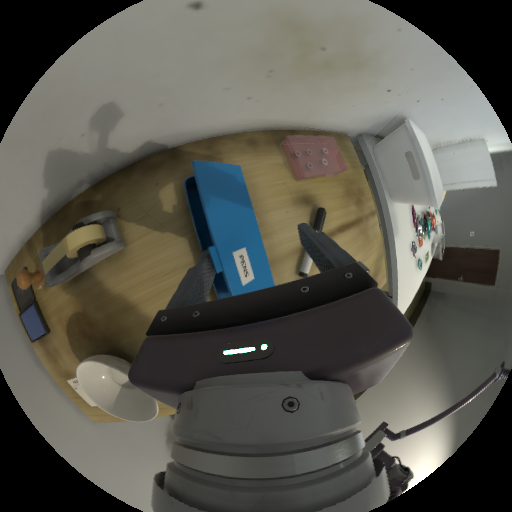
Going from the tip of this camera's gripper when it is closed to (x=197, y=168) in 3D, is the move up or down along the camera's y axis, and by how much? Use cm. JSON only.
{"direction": "up", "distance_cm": 8.4}

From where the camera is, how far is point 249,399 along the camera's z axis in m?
0.027

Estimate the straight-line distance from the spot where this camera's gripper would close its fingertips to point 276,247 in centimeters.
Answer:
9.9

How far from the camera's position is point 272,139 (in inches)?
10.43

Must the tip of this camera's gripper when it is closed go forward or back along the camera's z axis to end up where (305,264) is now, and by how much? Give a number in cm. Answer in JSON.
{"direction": "forward", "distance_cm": 9.8}

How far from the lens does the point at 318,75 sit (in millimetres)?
118

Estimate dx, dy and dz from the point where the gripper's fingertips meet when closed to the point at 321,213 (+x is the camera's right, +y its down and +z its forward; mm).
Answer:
(121, -68, 103)

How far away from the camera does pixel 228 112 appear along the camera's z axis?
0.177 meters

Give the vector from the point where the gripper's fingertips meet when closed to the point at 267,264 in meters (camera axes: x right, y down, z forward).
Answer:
(0.016, 0.022, 0.047)

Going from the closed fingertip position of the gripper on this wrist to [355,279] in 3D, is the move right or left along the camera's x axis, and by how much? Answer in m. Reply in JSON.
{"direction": "right", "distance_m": 0.042}

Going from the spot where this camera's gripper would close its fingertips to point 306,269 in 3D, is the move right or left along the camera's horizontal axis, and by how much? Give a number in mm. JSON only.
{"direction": "right", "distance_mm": 88}

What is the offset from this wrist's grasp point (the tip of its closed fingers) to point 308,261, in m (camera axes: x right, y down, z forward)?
(0.092, 0.020, 0.098)

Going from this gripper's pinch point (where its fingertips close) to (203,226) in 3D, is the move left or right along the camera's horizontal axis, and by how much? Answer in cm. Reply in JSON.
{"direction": "left", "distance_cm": 7.6}

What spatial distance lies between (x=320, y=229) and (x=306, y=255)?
5.5 cm

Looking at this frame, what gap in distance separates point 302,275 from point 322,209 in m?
0.128

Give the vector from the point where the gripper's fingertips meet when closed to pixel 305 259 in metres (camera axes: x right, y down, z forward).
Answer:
(0.087, 0.017, 0.101)

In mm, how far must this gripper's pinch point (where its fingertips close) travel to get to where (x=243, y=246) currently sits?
21

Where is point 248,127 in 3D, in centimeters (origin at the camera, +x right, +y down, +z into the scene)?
(-1.3, -22.6, 23.7)

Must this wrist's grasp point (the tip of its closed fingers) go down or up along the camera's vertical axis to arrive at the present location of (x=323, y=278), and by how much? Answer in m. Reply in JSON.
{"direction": "down", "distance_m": 0.021}
